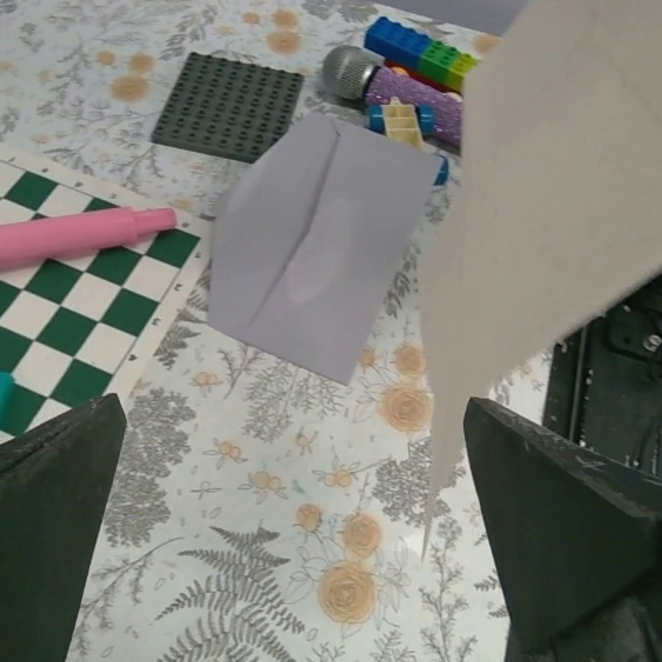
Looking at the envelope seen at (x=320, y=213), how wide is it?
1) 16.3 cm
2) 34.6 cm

1

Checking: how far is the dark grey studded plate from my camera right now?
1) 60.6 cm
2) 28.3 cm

1

